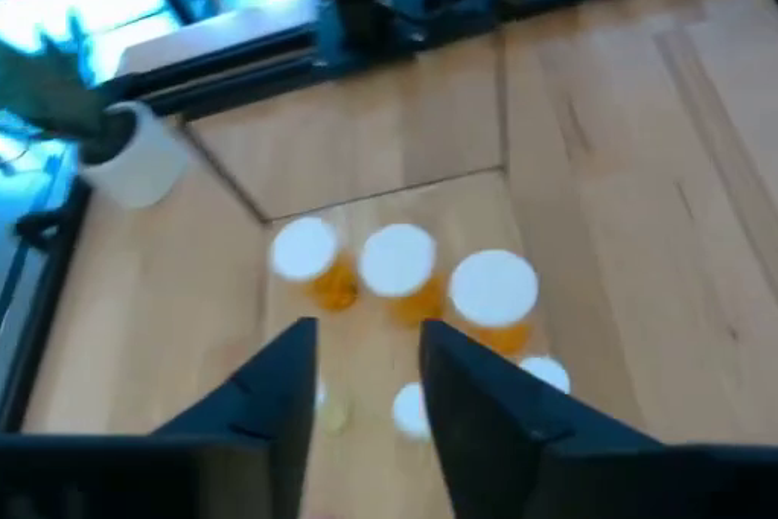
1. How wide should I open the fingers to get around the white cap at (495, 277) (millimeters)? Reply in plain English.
Somewhere near 47mm.
